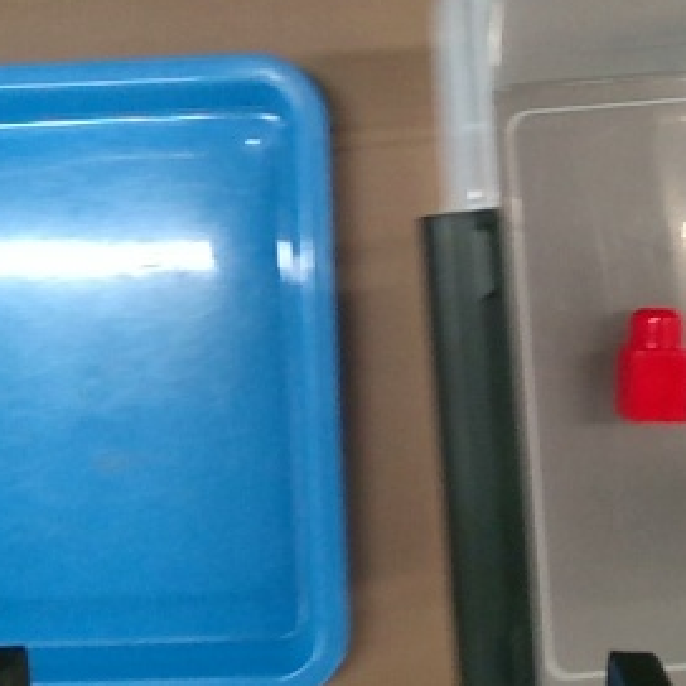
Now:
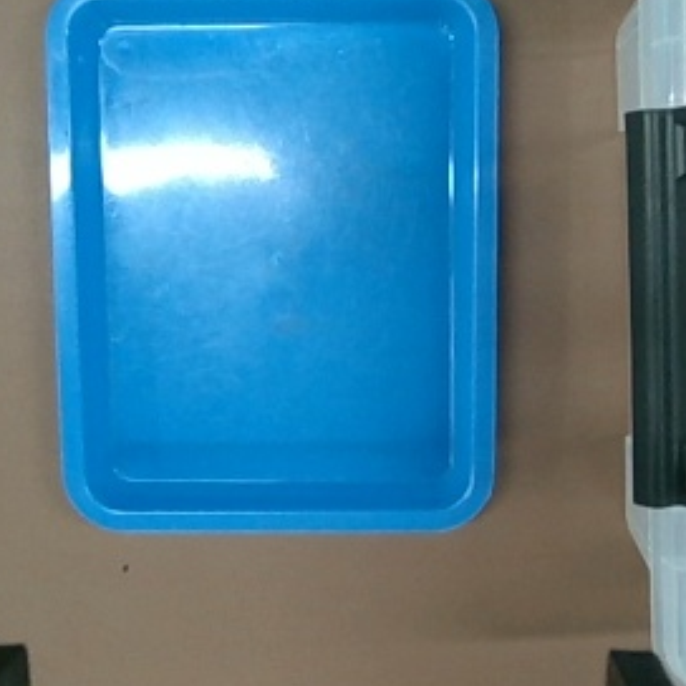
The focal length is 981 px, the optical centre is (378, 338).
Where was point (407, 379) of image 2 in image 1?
[247, 519]
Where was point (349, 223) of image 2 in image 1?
[173, 341]
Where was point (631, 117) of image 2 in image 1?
[426, 223]
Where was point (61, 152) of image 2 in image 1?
out of view
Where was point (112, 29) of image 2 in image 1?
out of view
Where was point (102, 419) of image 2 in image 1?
out of view
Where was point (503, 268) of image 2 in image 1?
[353, 387]
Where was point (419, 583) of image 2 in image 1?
out of view
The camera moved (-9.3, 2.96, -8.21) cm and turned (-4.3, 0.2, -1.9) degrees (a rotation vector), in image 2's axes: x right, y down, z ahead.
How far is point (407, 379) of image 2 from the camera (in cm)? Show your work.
In image 1: (247, 519)
Lens distortion: small
Corrected for the turn = (247, 519) rotated by (4.3, -0.2, 1.9) degrees = (240, 439)
Disparity in x = 240 - 407 = -167 px
Pixels from centre = 240 - 378 = -138 px
Depth = (focal length * move right - pixels from centre * move ahead) / disparity = (981 * (-9.3) - (-138) * (-8.21)) / (-167) = (-9123.3 - 1132.98) / (-167) = -10256.28 / (-167) = 61.4 cm
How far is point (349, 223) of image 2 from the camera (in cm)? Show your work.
In image 1: (173, 341)
Lens distortion: small
Corrected for the turn = (173, 341) rotated by (4.3, -0.2, 1.9) degrees = (170, 260)
Disparity in x = 170 - 349 = -179 px
Pixels from centre = 170 - 378 = -208 px
Depth = (focal length * move right - pixels from centre * move ahead) / disparity = (981 * (-9.3) - (-208) * (-8.21)) / (-179) = (-9123.3 - 1707.68) / (-179) = -10830.98 / (-179) = 60.5 cm
